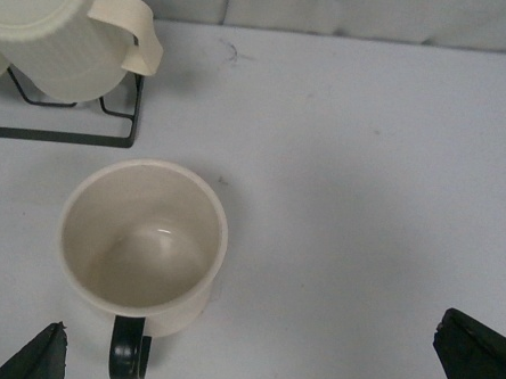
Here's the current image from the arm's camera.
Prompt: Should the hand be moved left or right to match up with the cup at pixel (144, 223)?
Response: left

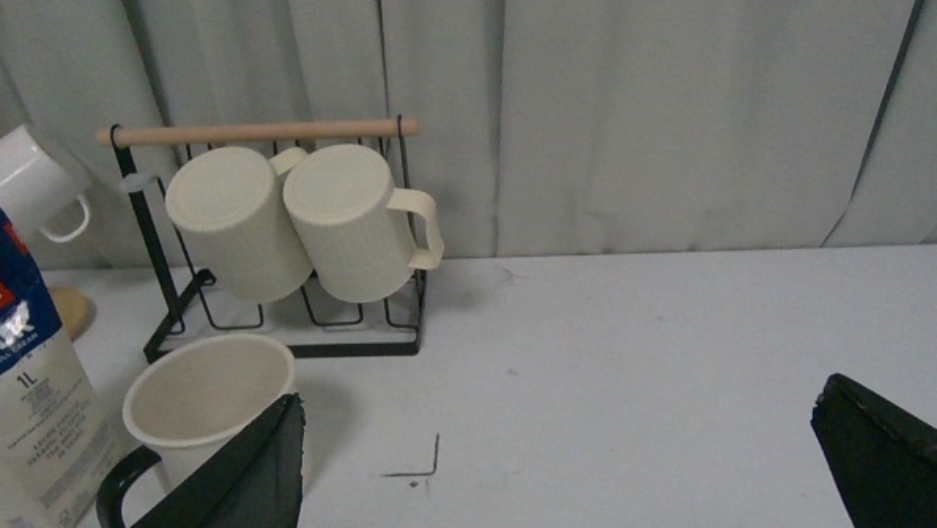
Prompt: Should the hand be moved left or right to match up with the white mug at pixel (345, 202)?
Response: left

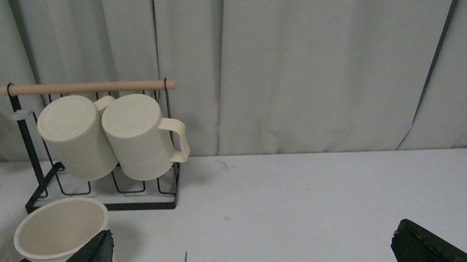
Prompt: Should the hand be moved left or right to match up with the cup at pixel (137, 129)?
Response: left

